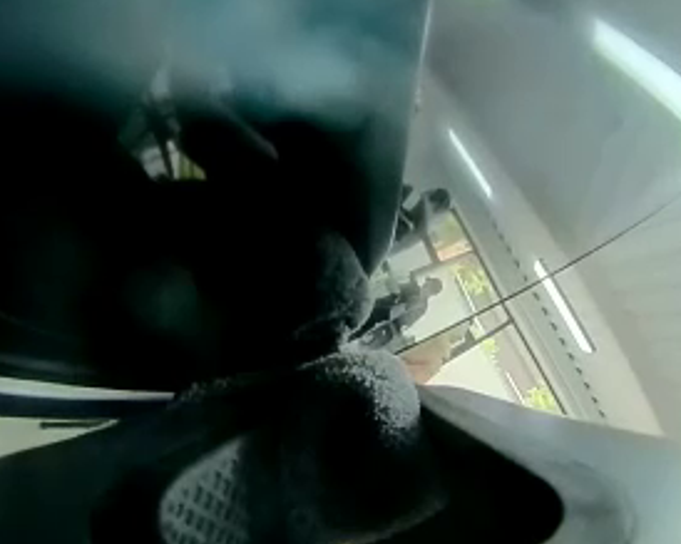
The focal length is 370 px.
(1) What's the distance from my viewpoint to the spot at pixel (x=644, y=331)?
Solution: Approximately 2.90 meters
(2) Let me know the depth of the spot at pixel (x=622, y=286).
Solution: Approximately 2.89 meters
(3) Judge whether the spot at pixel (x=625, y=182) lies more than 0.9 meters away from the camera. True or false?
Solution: True
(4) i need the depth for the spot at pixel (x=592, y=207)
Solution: Approximately 2.69 meters
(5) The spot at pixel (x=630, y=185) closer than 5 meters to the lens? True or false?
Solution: True
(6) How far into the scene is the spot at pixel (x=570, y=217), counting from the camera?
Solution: Approximately 3.05 meters
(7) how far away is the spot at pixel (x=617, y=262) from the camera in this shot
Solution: Approximately 2.79 meters
